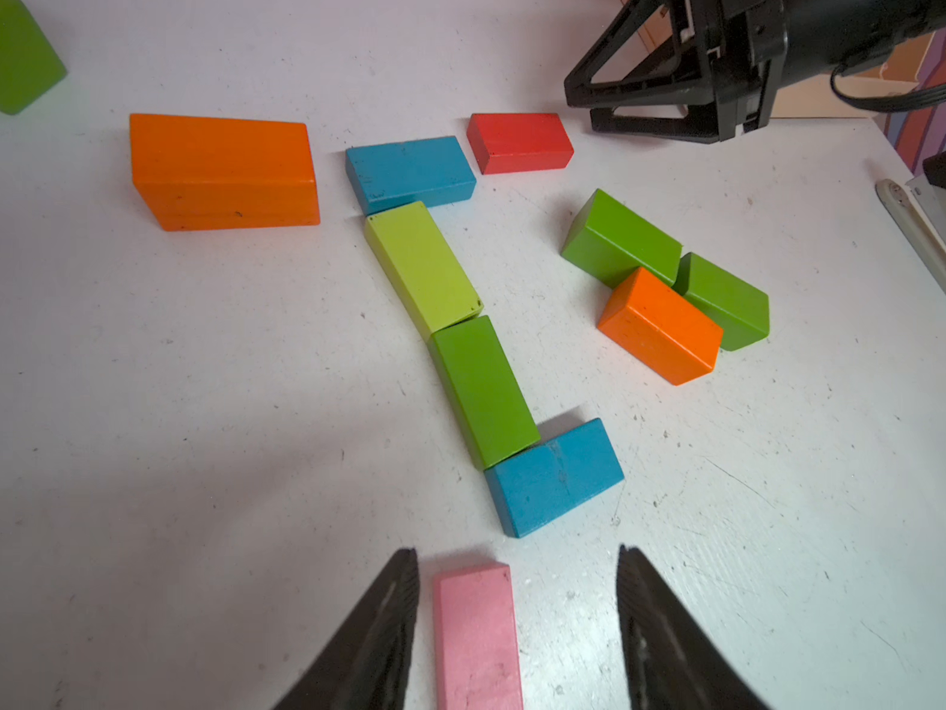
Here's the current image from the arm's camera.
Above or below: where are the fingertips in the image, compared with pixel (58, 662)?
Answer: The fingertips appear above pixel (58, 662) in the image.
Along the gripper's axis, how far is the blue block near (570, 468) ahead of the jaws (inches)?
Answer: Looks like 3.0in.
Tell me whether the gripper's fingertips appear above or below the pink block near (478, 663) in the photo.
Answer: In the photo, the gripper's fingertips are above the pink block near (478, 663).
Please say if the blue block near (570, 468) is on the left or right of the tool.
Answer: Right.
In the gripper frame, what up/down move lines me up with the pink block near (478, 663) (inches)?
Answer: The TCP, moving up or down in the gripper's own frame to center on the pink block near (478, 663), needs to go 2.9in down.
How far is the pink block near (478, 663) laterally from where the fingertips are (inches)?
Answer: For the pink block near (478, 663): 0.5in to the left.
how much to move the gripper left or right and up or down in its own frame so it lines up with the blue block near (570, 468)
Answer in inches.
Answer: In the gripper frame, pointing the fingers straight at the blue block near (570, 468) calls for a shift of 1.0in to the right and 1.6in down.
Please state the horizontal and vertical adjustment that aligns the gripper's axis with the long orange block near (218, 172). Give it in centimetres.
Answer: Aligning the claw with the long orange block near (218, 172) in the tool frame takes 11.2cm to the left and 7.3cm up.
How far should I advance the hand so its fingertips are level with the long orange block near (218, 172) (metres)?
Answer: Still 0.101m.
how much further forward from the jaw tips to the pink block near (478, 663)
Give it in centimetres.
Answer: It's 1.8cm.
